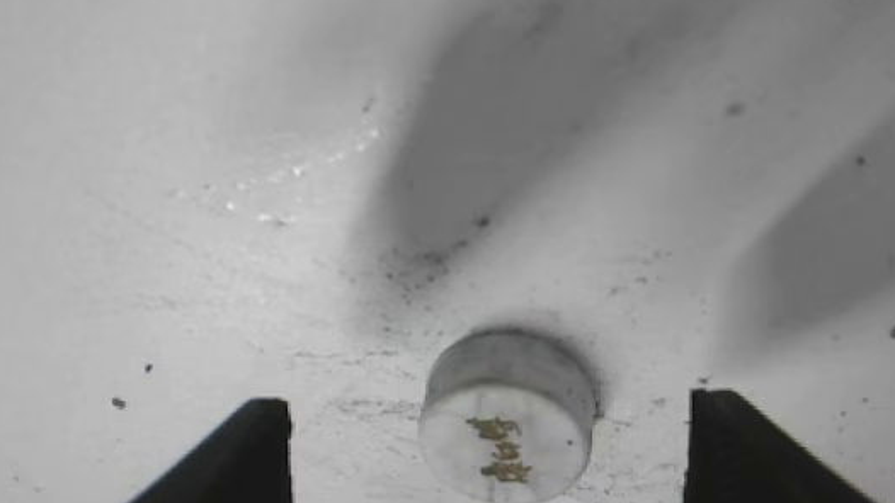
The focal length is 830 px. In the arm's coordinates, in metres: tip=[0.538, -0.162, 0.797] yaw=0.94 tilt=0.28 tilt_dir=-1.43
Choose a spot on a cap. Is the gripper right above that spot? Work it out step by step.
Cap: pixel (511, 415)
Spot straight below the gripper: (505, 403)
Error right in the image ≈ 0.002 m
Error up in the image ≈ -0.002 m
Image right, in the arm's axes = (cos(yaw), sin(yaw)) = (cos(0.94), sin(0.94)) = (0.590, 0.808)
Image up, in the arm's axes = (-sin(yaw), cos(yaw)) = (-0.808, 0.590)
Move = error right · image right + error up · image up = 0.002 · (0.590, 0.808) + (-0.002) · (-0.808, 0.590) = (0.003, 0.000) m
New position = tip + move = (0.538, -0.162) + (0.003, 0.000) = (0.541, -0.162) m
Distance to move = √(0.003² + 0.000²) = 0.003 m
Lined up (within 0.02 m)? 0.003 < 0.02, so yes
